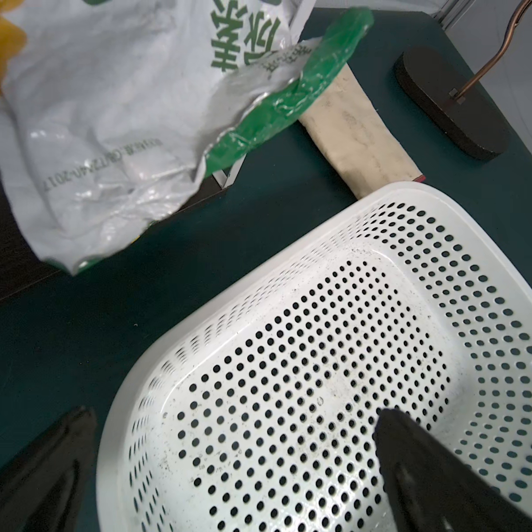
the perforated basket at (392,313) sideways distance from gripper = right: 16.4 centimeters
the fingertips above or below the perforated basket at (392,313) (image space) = below
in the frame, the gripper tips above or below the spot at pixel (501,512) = above
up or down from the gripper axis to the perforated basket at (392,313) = down
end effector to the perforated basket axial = 19.2 centimeters
